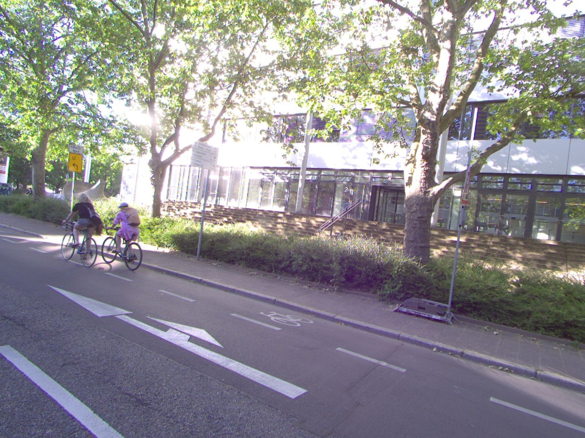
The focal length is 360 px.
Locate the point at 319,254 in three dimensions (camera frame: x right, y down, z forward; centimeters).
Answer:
(74, 92, 977)

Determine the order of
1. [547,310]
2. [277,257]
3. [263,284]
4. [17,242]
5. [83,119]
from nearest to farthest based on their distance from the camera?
1. [547,310]
2. [263,284]
3. [277,257]
4. [17,242]
5. [83,119]

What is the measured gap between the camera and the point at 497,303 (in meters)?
7.08

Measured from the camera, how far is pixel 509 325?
688 cm

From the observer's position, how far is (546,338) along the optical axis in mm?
6392

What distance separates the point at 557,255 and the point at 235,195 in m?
31.8

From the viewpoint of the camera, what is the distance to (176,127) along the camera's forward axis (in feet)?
52.5

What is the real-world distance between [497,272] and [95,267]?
9.38 m

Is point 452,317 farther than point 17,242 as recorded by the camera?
No

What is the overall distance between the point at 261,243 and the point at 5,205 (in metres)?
17.5

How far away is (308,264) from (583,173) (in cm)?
1523

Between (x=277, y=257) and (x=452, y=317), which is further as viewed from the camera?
(x=277, y=257)

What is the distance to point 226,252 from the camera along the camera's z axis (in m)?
11.1

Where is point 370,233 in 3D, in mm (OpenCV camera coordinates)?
(3614, 664, 16497)

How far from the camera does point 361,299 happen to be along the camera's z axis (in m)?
8.15

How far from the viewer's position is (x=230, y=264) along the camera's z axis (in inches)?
435

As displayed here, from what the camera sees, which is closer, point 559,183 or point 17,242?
point 17,242

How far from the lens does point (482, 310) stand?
7.23 m

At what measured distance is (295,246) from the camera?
9.36m

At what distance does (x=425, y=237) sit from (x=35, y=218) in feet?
62.1

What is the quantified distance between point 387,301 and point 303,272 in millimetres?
2368

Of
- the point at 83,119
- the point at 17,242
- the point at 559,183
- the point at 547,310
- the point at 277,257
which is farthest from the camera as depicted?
the point at 83,119

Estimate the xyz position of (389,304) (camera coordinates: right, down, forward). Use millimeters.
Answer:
(2163, 1840, 7927)
